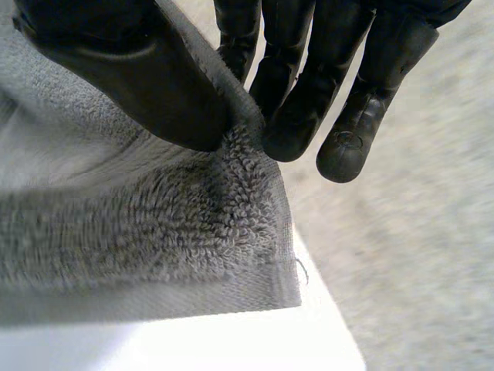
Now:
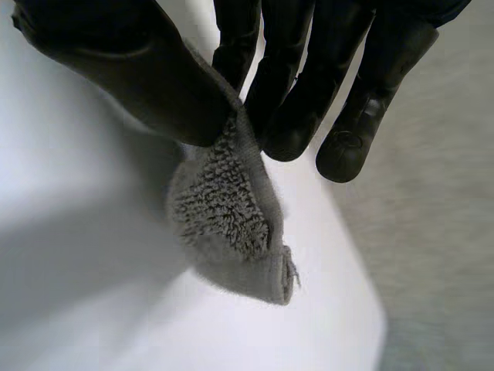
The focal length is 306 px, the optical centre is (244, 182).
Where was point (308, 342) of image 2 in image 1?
out of view
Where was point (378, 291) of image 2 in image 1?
[357, 344]
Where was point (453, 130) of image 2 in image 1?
[411, 183]
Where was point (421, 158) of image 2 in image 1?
[384, 209]
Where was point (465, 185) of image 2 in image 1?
[427, 235]
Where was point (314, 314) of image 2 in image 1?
out of view
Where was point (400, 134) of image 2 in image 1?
[363, 187]
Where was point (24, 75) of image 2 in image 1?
out of view
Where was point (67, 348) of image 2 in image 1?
out of view
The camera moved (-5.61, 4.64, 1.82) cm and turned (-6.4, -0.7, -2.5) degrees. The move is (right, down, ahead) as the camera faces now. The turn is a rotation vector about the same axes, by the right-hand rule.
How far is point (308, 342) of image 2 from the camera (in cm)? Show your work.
Match in image 1: out of view, so can't triangulate
Depth ≈ 43.4 cm
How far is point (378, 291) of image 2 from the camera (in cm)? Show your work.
Match in image 1: (357, 344)
Lens distortion: small
With the camera's turn undone = (357, 344) rotated by (6.4, 0.7, 2.5) degrees = (349, 308)
Shift in x = 349 - 378 = -29 px
Pixels from centre = 349 - 244 = 105 px
Depth = (focal length × move right - pixels from centre × move ahead) / shift = (306 × (-5.61) - 105 × 1.82) / (-29) = (-1716.66 - 191.1) / (-29) = -1907.76 / (-29) = 65.8 cm
